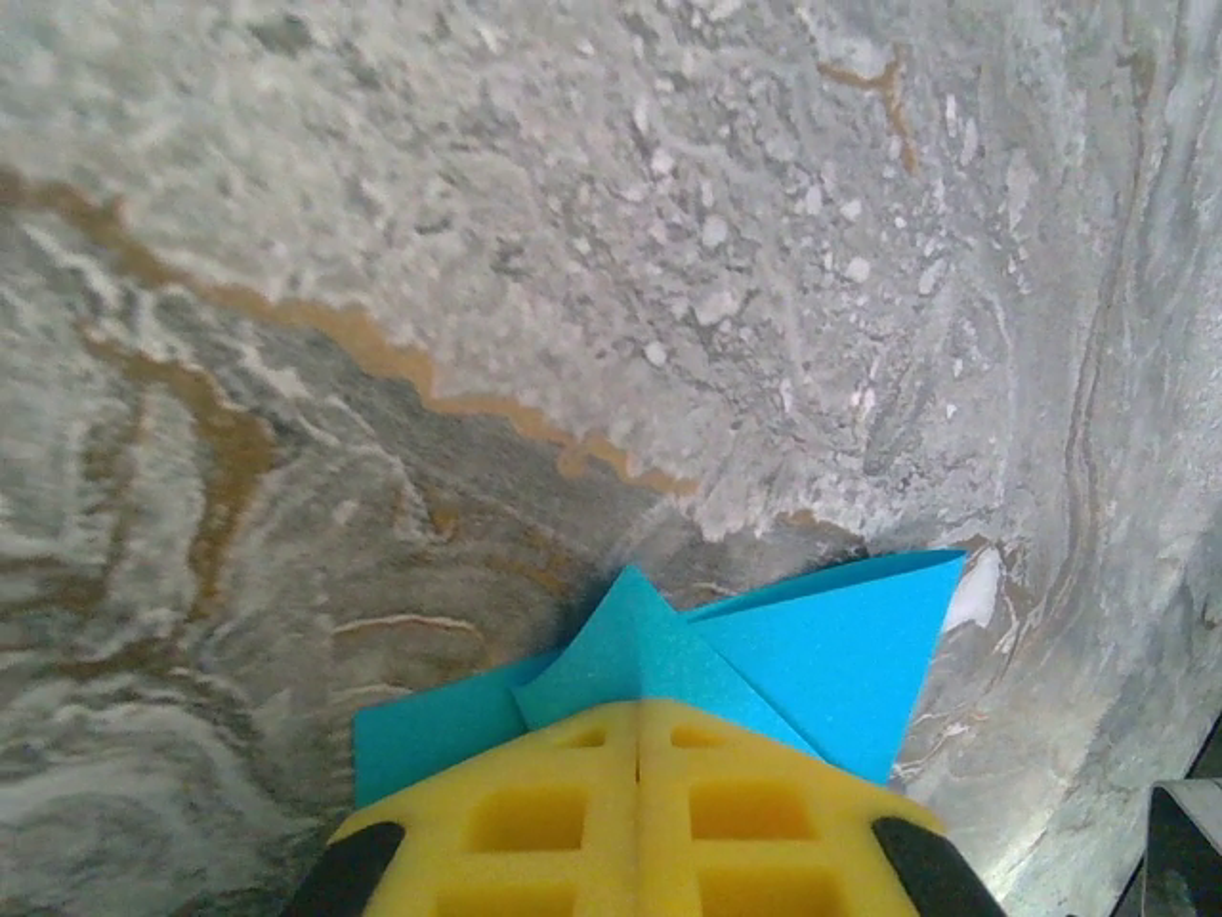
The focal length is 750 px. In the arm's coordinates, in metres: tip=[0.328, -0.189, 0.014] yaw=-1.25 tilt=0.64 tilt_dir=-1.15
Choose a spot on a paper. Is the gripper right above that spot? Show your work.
Paper: pixel (841, 640)
Spot straight below the gripper: (624, 735)
Gap right in the picture ≈ 0.037 m
Gap up in the picture ≈ 0.000 m
Picture right, in the arm's axes = (cos(yaw), sin(yaw)) = (cos(-1.25), sin(-1.25)) = (0.315, -0.949)
Picture up, in the arm's axes = (-sin(yaw), cos(yaw)) = (0.949, 0.315)
Move = gap right · picture right + gap up · picture up = 0.037 · (0.315, -0.949) + 0.000 · (0.949, 0.315) = (0.012, -0.035) m
Goal = tip + move = (0.328, -0.189) + (0.012, -0.035) = (0.340, -0.224) m
Length of the move = √(0.012² + (-0.035)²) = 0.037 m
Lined up (within 0.02 m)? 0.037 ≥ 0.02, so no
